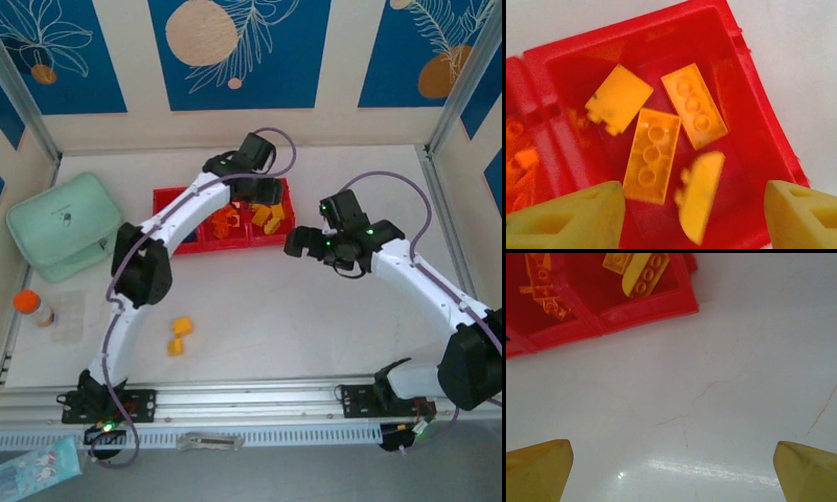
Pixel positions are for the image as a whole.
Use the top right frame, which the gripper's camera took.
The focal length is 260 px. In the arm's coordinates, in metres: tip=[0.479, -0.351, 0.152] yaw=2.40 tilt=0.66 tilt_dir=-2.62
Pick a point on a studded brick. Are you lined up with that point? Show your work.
Studded brick: at (651, 154)
Spot straight below the gripper: (663, 168)
Error right in the picture ~ -0.009 m
Error up in the picture ~ 0.011 m
Picture right, in the arm's axes = (cos(yaw), sin(yaw)) = (cos(2.40), sin(2.40)) = (-0.737, 0.675)
Picture up, in the arm's axes = (-sin(yaw), cos(yaw)) = (-0.675, -0.737)
Move = error right * picture right + error up * picture up = -0.009 * (-0.737, 0.675) + 0.011 * (-0.675, -0.737) = (-0.001, -0.014) m
Target = tip + move = (0.479, -0.351) + (-0.001, -0.014) = (0.478, -0.365) m
Length of the move = sqrt((-0.001)**2 + (-0.014)**2) = 0.014 m
Lined up (within 0.02 m)? 0.014 < 0.02, so yes
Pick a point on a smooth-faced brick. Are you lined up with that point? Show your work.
Smooth-faced brick: at (618, 98)
Spot straight below the gripper: (663, 168)
Error right in the picture ~ -0.032 m
Error up in the picture ~ 0.050 m
Picture right, in the arm's axes = (cos(yaw), sin(yaw)) = (cos(2.40), sin(2.40)) = (-0.737, 0.675)
Picture up, in the arm's axes = (-sin(yaw), cos(yaw)) = (-0.675, -0.737)
Move = error right * picture right + error up * picture up = -0.032 * (-0.737, 0.675) + 0.050 * (-0.675, -0.737) = (-0.010, -0.058) m
Target = tip + move = (0.479, -0.351) + (-0.010, -0.058) = (0.469, -0.409) m
Length of the move = sqrt((-0.010)**2 + (-0.058)**2) = 0.059 m
Lined up (within 0.02 m)? 0.059 >= 0.02, so no
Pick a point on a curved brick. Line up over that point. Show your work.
Curved brick: at (699, 194)
Spot straight below the gripper: (663, 168)
Error right in the picture ~ 0.025 m
Error up in the picture ~ -0.017 m
Picture right, in the arm's axes = (cos(yaw), sin(yaw)) = (cos(2.40), sin(2.40)) = (-0.737, 0.675)
Picture up, in the arm's axes = (-sin(yaw), cos(yaw)) = (-0.675, -0.737)
Move = error right * picture right + error up * picture up = 0.025 * (-0.737, 0.675) + (-0.017) * (-0.675, -0.737) = (-0.007, 0.029) m
Target = tip + move = (0.479, -0.351) + (-0.007, 0.029) = (0.472, -0.322) m
Length of the move = sqrt((-0.007)**2 + 0.029**2) = 0.030 m
Lined up already (within 0.02 m)? 0.030 >= 0.02, so no
